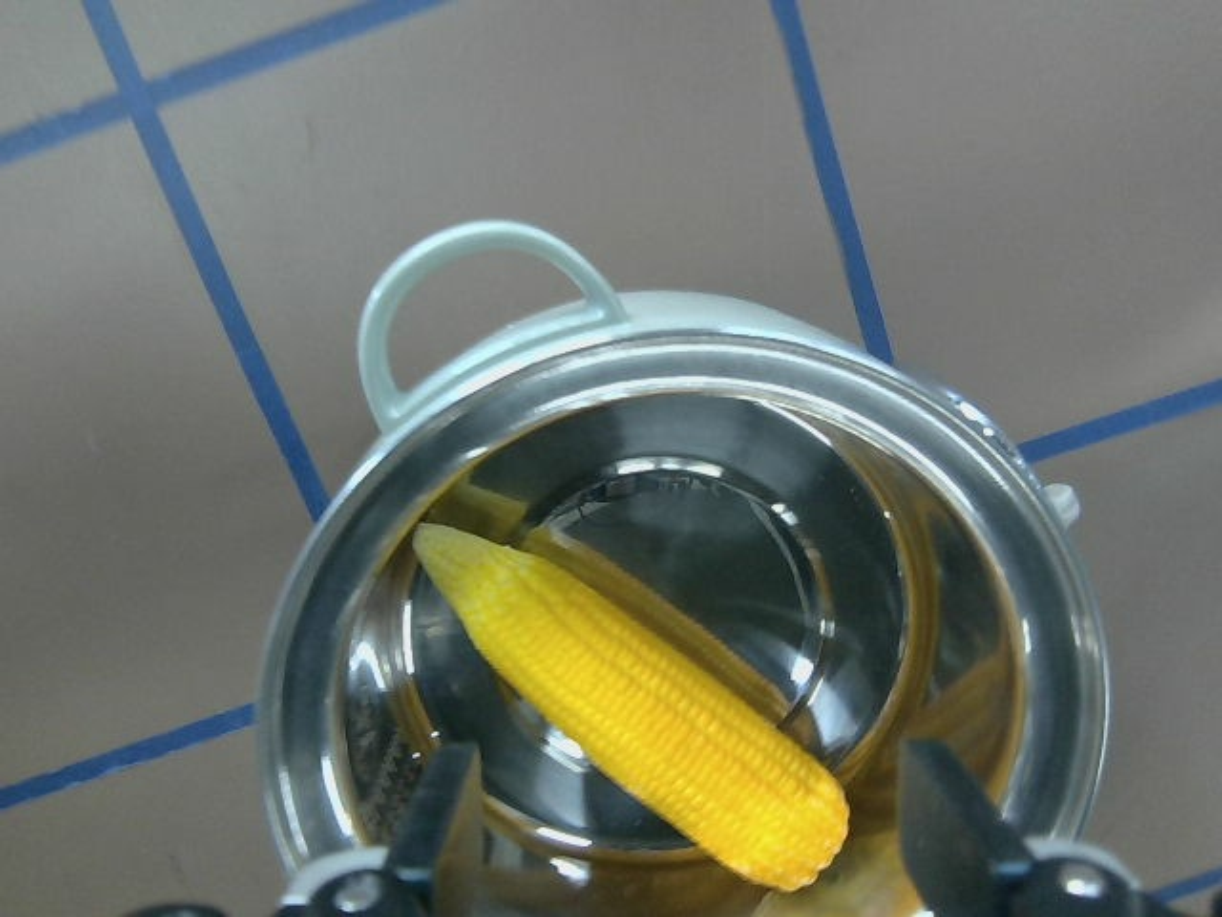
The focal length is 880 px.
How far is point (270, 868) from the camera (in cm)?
39.2
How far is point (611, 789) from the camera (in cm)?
34.0
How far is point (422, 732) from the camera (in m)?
0.323
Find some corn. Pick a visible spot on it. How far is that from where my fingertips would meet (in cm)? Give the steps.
Where the fingertips would meet: pixel (684, 779), depth ≈ 16.0 cm
Corn: pixel (652, 717), depth ≈ 28.7 cm
Forward = object depth - fingertip depth = 28.7 - 16.0 = 12.7 cm
Right of the fingertips ≈ -0.1 cm
Down from the fingertips ≈ 2.6 cm
Distance = sqrt(forward^2 + right^2 + down^2) = sqrt(12.7^2 + (-0.1)^2 + 2.6^2) = 13.0 cm
